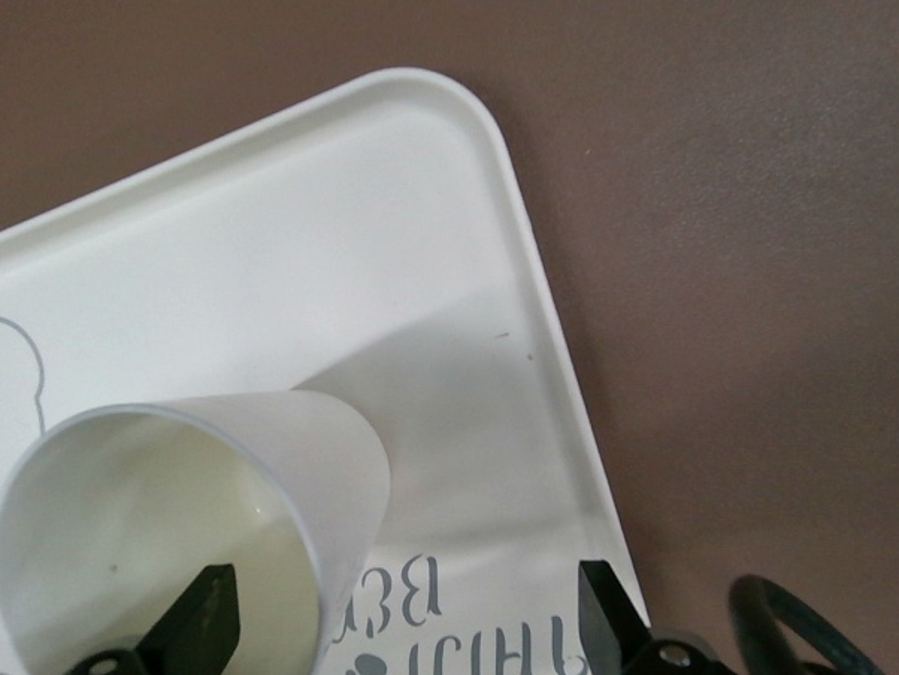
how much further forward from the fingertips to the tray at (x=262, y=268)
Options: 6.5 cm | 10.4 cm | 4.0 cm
4.0 cm
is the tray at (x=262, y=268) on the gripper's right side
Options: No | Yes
No
